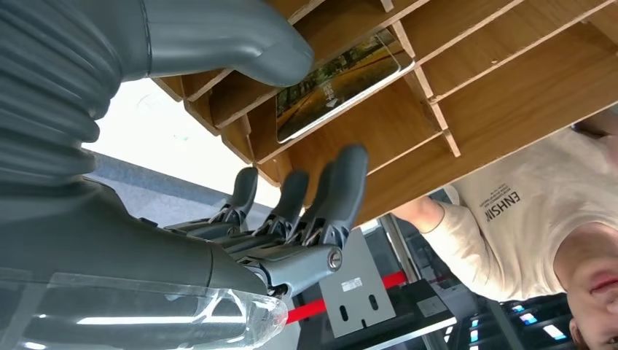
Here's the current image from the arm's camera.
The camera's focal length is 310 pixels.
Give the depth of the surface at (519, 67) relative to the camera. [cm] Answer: Approximately 19.2 centimeters
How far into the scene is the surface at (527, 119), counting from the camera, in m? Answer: Approximately 0.184 meters
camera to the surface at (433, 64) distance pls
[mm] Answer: Approximately 166 millimeters
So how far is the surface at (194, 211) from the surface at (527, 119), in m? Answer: Approximately 2.010 meters
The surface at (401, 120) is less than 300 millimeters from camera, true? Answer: Yep
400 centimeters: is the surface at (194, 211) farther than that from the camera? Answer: Nope
